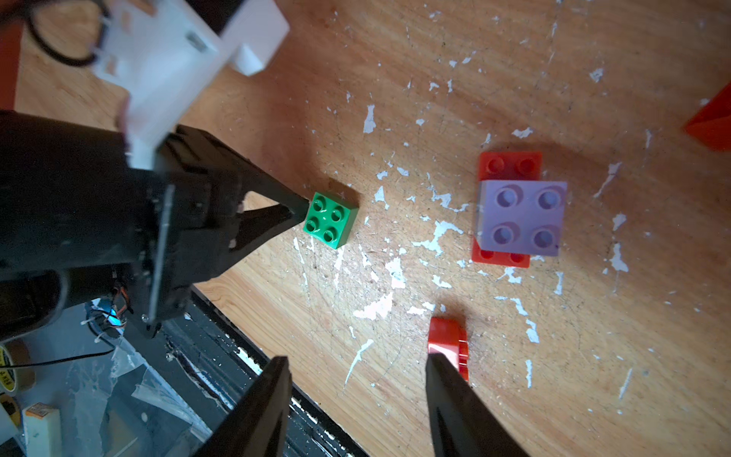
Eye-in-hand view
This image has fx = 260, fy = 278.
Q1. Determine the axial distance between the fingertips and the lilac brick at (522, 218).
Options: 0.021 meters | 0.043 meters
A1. 0.043 meters

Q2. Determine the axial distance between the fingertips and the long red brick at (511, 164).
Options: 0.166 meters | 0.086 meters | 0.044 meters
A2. 0.086 meters

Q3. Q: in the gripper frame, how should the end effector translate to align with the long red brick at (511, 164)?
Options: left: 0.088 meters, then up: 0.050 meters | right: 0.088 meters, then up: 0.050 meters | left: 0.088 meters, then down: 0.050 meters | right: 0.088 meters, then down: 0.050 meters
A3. right: 0.088 meters, then up: 0.050 meters

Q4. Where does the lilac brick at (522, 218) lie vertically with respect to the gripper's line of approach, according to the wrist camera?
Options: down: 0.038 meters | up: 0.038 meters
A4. up: 0.038 meters

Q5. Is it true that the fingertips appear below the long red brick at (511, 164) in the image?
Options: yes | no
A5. yes

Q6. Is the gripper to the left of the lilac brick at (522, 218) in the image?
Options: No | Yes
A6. Yes

